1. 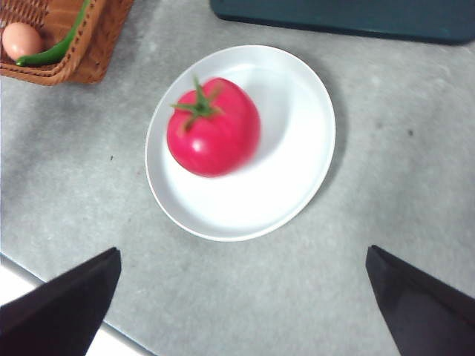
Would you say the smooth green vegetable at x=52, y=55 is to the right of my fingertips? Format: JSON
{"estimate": false}
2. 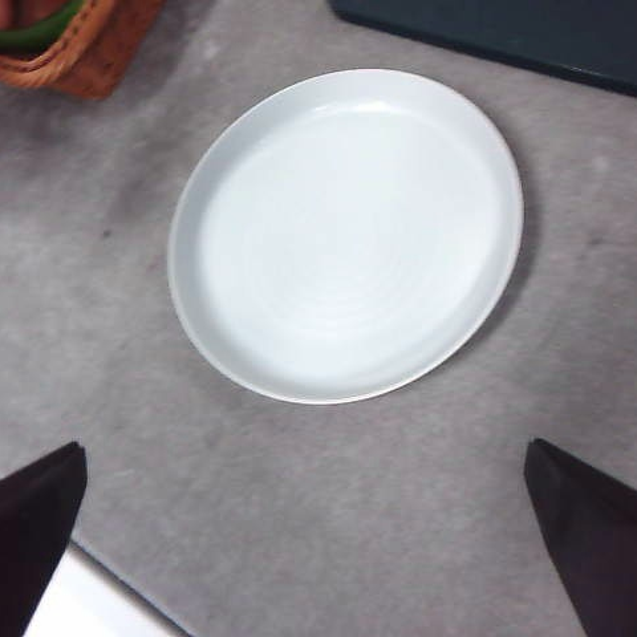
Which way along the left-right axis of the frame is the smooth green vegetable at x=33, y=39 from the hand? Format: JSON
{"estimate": "left"}
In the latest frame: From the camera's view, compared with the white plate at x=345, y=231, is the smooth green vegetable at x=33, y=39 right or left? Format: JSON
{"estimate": "left"}
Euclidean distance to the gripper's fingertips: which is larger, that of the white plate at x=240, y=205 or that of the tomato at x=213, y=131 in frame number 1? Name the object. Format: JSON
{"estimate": "white plate"}
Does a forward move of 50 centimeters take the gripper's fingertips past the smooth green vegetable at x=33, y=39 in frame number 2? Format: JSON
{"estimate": true}
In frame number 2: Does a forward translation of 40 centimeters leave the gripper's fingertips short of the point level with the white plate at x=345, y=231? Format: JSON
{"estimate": false}
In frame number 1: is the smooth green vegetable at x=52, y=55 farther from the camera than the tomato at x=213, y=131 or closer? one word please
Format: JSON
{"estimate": "farther"}
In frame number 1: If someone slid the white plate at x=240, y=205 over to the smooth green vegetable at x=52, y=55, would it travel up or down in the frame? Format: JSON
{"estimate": "up"}
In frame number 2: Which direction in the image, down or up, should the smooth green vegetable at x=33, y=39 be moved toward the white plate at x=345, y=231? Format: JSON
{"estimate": "down"}
